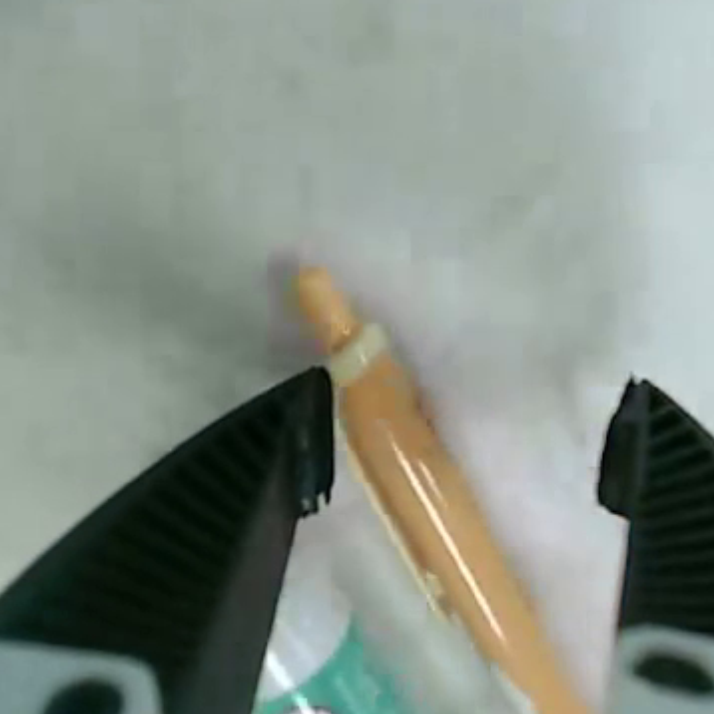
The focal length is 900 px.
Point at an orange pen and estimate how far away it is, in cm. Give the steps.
Position in the image: (415, 477)
Endpoints: (391, 532), (472, 488)
Size in pixels = √((472 − 391)² + (532 − 488)²) = 92 px
True size ≈ 1.6 cm
Depth = focal length × true size / size in pixels = 900 × 1.6 / 92 = 15.7 cm
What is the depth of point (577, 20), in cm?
13.9
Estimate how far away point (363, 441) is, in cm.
14.8
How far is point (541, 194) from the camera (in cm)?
14.7
